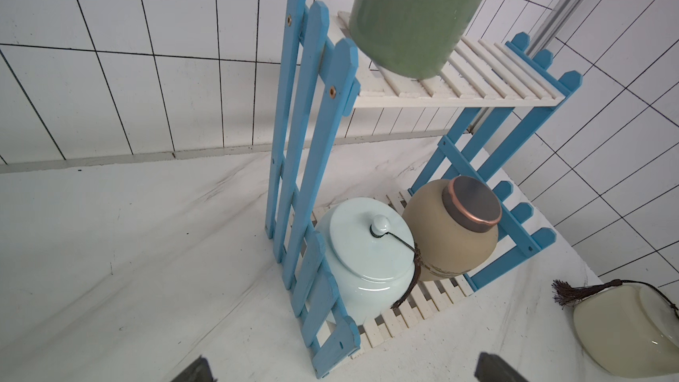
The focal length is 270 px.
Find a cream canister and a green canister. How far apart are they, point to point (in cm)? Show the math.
Cream canister: at (639, 338), depth ≈ 39.0 cm
Green canister: at (412, 21), depth ≈ 16.1 cm
Offset across the image ≈ 48.4 cm
Depth offset = 39.0 - 16.1 = 22.9 cm
Straight-line distance = sqrt(offset across the image^2 + depth offset^2) = sqrt(48.4^2 + 22.9^2) = 53.5 cm
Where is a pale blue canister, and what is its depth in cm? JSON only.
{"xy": [362, 260], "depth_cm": 25.8}
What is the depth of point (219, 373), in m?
0.287
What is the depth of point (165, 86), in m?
0.365
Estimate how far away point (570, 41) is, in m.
0.563
